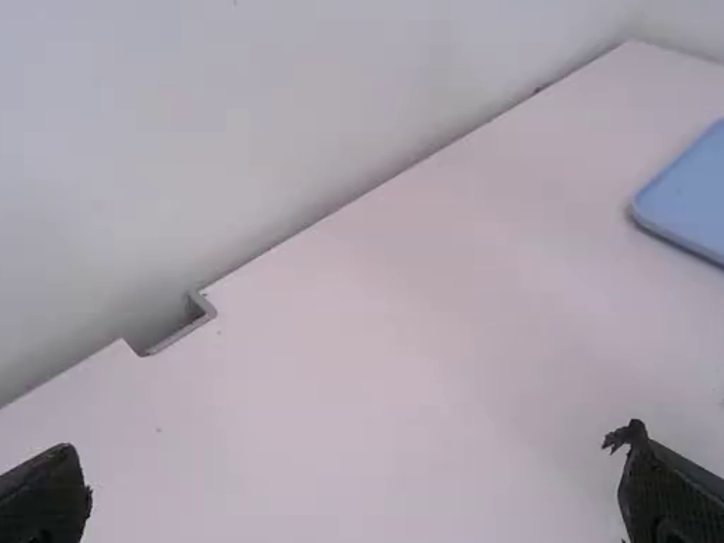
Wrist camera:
What's the camera's distance to point <661, 47>?
Answer:
82.6 cm
Looking at this photo, what's the depth of point <636, 100>?
Answer:
69.4 cm
So how far away from us is point <572, 159> in this picture?
Answer:
59.1 cm
Of the two, point <156, 47> and point <473, 305>, which one is farther back?
Answer:
point <473, 305>
Is the gap between the camera and point <298, 403> smaller than 20 cm?
Answer:
no
